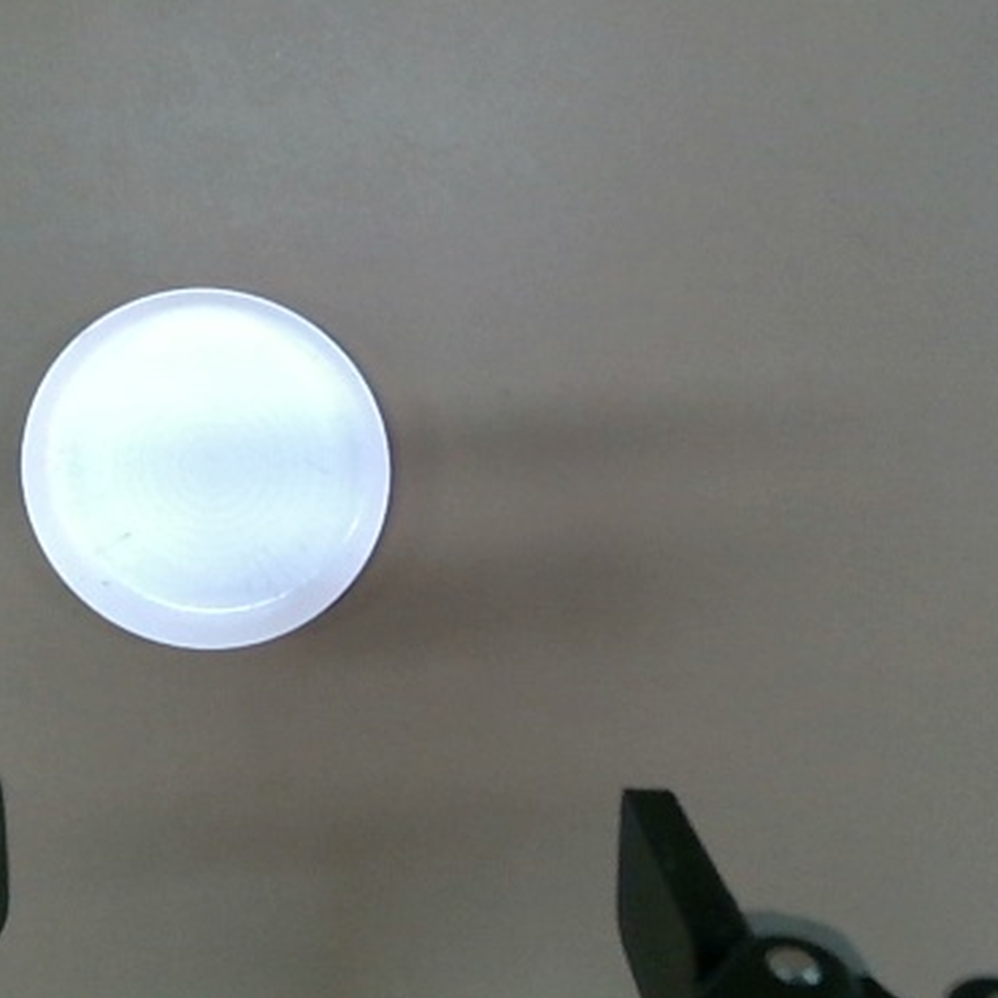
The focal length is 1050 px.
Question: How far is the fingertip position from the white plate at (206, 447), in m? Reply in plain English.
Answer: The gap between the jaw tips and the white plate at (206, 447) is about 0.386 m.

